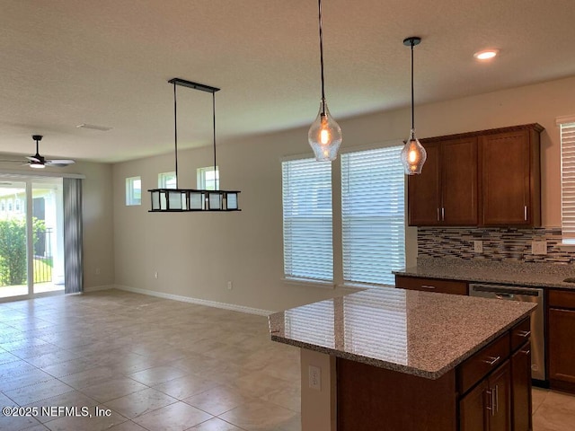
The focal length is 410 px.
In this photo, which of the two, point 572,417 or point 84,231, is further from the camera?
point 84,231

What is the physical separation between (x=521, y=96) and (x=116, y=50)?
3617 mm

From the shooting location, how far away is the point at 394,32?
8.94ft

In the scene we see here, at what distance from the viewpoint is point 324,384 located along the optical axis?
2057 mm

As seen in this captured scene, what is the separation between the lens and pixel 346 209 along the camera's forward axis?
17.3ft

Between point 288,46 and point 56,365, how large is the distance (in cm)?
389

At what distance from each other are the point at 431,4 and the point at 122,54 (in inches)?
83.6

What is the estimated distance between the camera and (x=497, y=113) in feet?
13.5

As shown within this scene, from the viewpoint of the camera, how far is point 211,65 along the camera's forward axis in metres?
3.27

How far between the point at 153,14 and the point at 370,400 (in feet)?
7.89

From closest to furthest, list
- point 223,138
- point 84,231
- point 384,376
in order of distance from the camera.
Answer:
1. point 384,376
2. point 223,138
3. point 84,231

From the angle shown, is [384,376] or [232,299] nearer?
[384,376]

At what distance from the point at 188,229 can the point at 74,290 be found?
3067 mm

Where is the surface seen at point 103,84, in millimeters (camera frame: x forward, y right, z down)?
(3678, -1636, -1164)

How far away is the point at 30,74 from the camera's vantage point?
3.37 meters

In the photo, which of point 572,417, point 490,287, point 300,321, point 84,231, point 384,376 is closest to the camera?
point 384,376

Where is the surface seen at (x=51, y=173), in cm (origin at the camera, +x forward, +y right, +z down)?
(817, -467, -83)

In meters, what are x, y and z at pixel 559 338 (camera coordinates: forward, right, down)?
(3.29, 2.16, 0.98)

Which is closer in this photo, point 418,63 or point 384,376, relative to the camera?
point 384,376

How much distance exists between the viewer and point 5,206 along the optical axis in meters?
7.77

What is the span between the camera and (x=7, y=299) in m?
7.69

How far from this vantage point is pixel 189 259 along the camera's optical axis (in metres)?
7.43

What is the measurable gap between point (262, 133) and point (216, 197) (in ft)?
7.74
